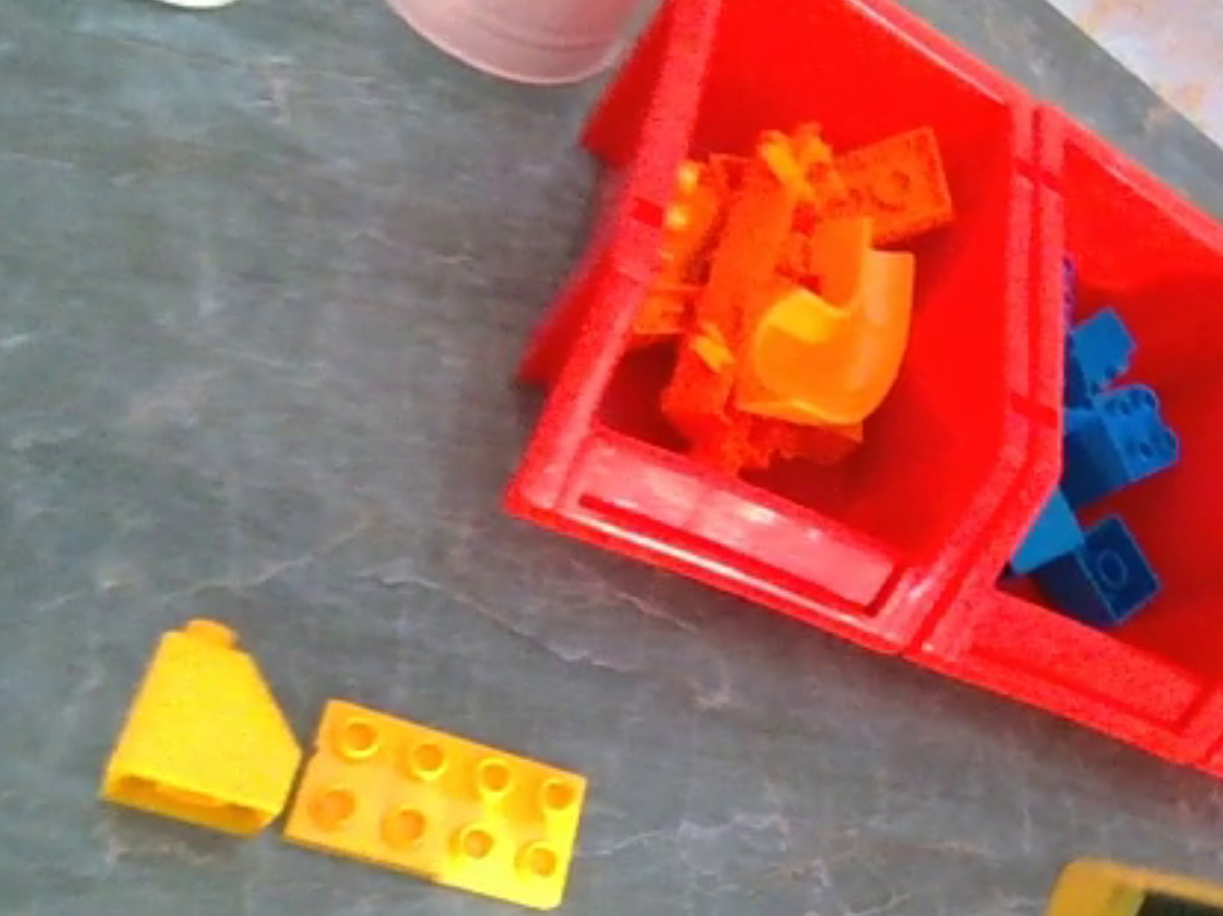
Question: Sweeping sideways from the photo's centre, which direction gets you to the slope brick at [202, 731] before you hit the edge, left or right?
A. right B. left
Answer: B

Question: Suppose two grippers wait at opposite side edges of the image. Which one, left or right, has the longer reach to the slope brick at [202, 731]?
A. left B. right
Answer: B

